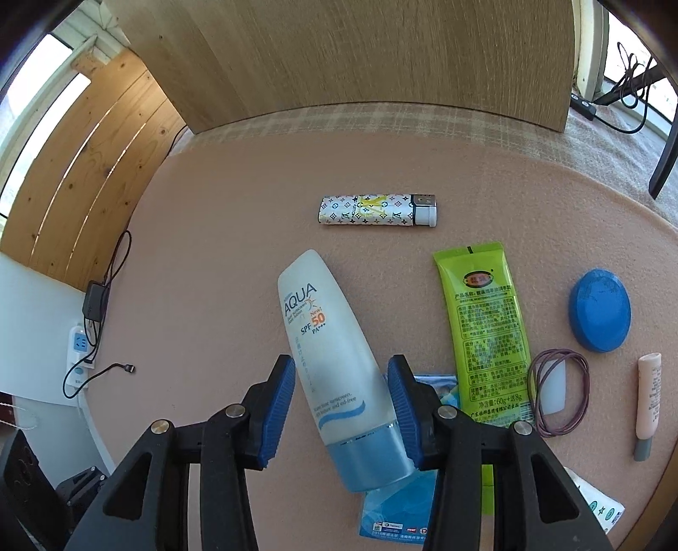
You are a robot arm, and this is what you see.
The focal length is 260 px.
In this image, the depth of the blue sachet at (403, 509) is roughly 10.8 centimetres.
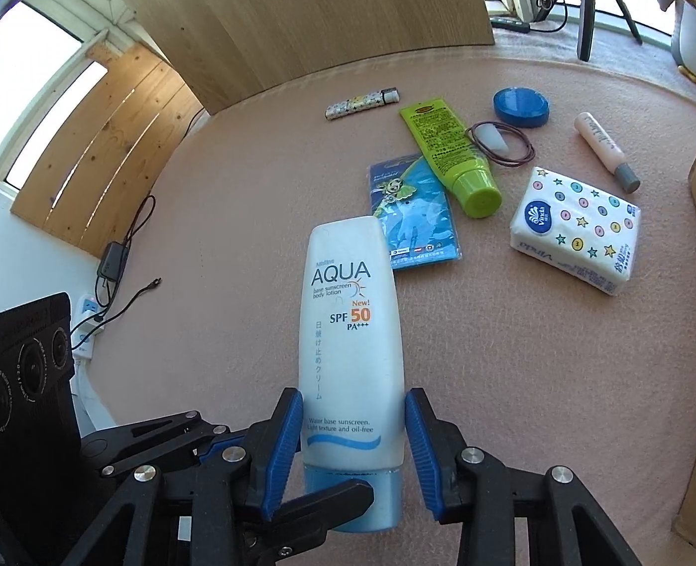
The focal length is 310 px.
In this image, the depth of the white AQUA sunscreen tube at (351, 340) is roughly 10.9 centimetres.
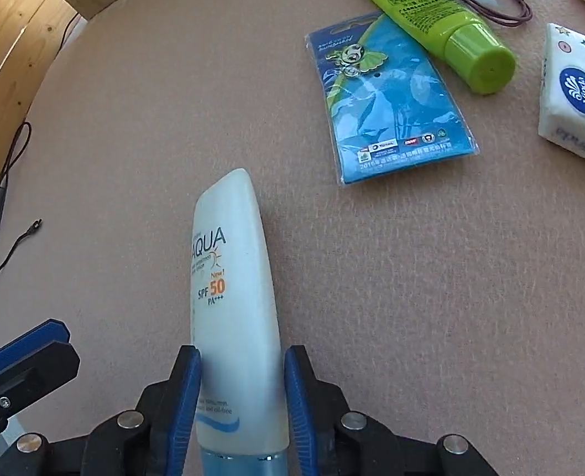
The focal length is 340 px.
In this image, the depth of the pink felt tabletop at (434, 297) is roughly 11.9 centimetres.
